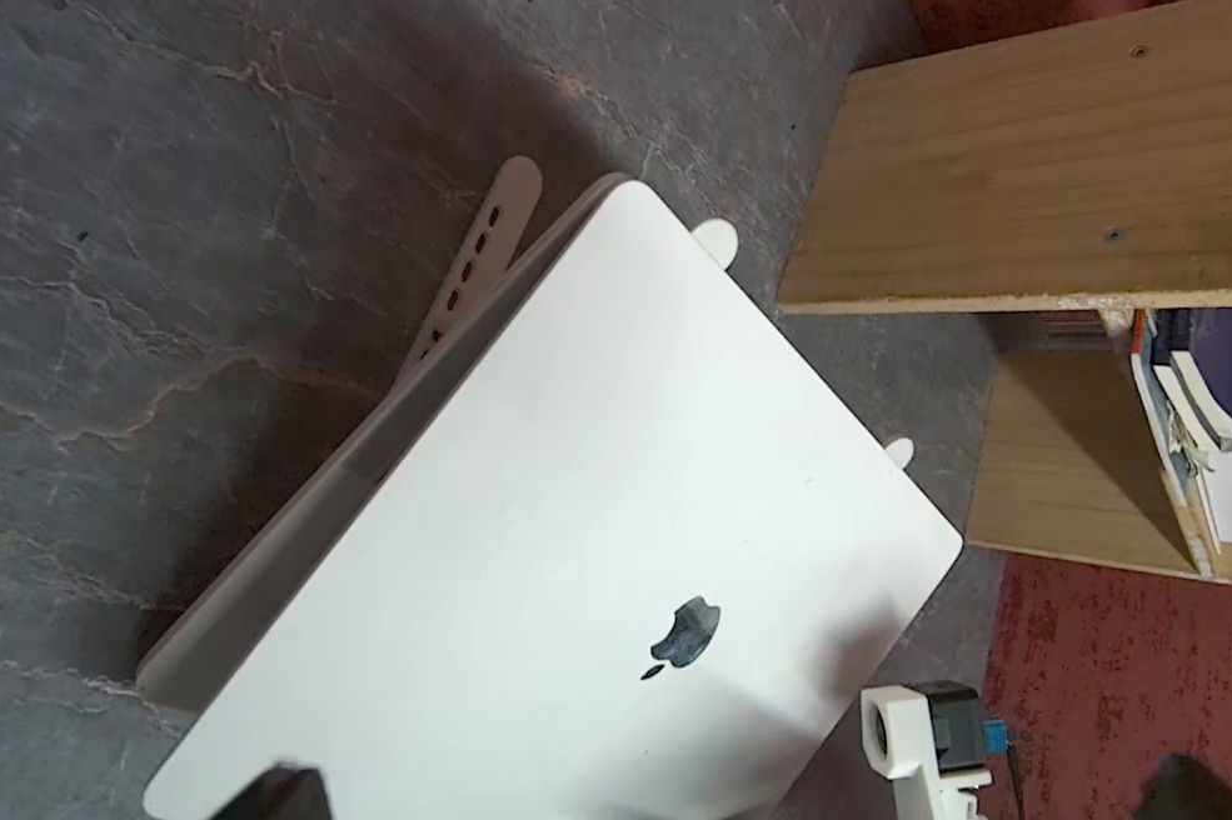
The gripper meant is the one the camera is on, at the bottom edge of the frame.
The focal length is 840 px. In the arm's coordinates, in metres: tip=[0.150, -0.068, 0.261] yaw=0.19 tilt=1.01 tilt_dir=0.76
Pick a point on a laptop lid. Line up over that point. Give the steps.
Laptop lid: at (527, 594)
Going straight down, the gripper lands at: (33, 517)
Offset right in the picture ≈ 0.113 m
Offset up in the picture ≈ -0.033 m
Picture right, in the arm's axes = (cos(yaw), sin(yaw)) = (cos(0.19), sin(0.19)) = (0.982, 0.189)
Picture up, in the arm's axes = (-sin(yaw), cos(yaw)) = (-0.189, 0.982)
Move = offset right × picture right + offset up × picture up = 0.113 × (0.982, 0.189) + (-0.033) × (-0.189, 0.982) = (0.117, -0.011) m
Target = tip + move = (0.150, -0.068) + (0.117, -0.011) = (0.267, -0.079) m
Length of the move = √(0.117² + (-0.011)²) = 0.118 m
Lined up before the move (within 0.02 m)? 0.118 ≥ 0.02, so no
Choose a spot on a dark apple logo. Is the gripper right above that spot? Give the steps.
Dark apple logo: at (683, 634)
Going straight down, the gripper lands at: (33, 517)
Offset right in the picture ≈ 0.189 m
Offset up in the picture ≈ -0.066 m
Picture right, in the arm's axes = (cos(yaw), sin(yaw)) = (cos(0.19), sin(0.19)) = (0.982, 0.189)
Picture up, in the arm's axes = (-sin(yaw), cos(yaw)) = (-0.189, 0.982)
Move = offset right × picture right + offset up × picture up = 0.189 × (0.982, 0.189) + (-0.066) × (-0.189, 0.982) = (0.198, -0.029) m
Target = tip + move = (0.150, -0.068) + (0.198, -0.029) = (0.348, -0.097) m
Length of the move = √(0.198² + (-0.029)²) = 0.200 m
Lined up (within 0.02 m)? 0.200 ≥ 0.02, so no
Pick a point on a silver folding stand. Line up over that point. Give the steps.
Silver folding stand: at (477, 256)
Going straight down, the gripper lands at: (33, 517)
Offset right in the picture ≈ 0.152 m
Offset up in the picture ≈ 0.082 m
Picture right, in the arm's axes = (cos(yaw), sin(yaw)) = (cos(0.19), sin(0.19)) = (0.982, 0.189)
Picture up, in the arm's axes = (-sin(yaw), cos(yaw)) = (-0.189, 0.982)
Move = offset right × picture right + offset up × picture up = 0.152 × (0.982, 0.189) + 0.082 × (-0.189, 0.982) = (0.134, 0.109) m
Target = tip + move = (0.150, -0.068) + (0.134, 0.109) = (0.284, 0.041) m
Length of the move = √(0.134² + 0.109²) = 0.173 m
Lined up before the move (within 0.02 m)? 0.173 ≥ 0.02, so no
